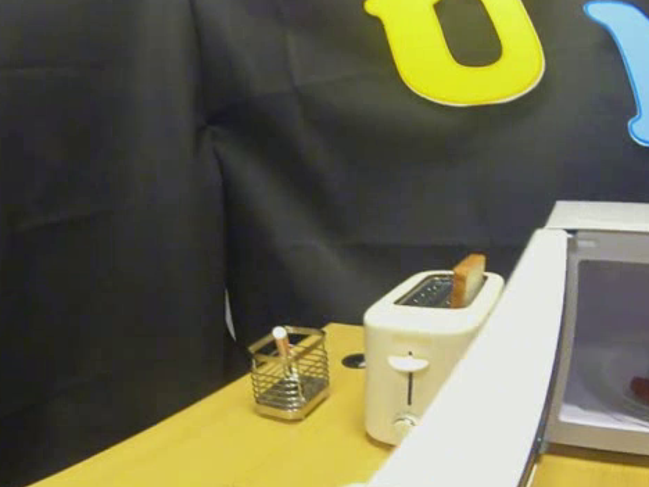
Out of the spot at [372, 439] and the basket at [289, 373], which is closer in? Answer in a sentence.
Of the basket at [289, 373] and the spot at [372, 439], the one nearer the lens is the spot at [372, 439].
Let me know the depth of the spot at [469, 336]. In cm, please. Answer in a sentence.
The estimated depth of the spot at [469, 336] from the camera is 36.6 centimetres.
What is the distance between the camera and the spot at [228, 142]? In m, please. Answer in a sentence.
From the viewpoint of this photo, the spot at [228, 142] is 0.962 metres away.
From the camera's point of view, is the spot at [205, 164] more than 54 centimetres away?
yes
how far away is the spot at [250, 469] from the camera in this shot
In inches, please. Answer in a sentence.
The spot at [250, 469] has a depth from the camera of 16.1 inches.
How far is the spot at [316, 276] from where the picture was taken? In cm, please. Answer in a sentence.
The camera sees the spot at [316, 276] at a depth of 92.0 centimetres.
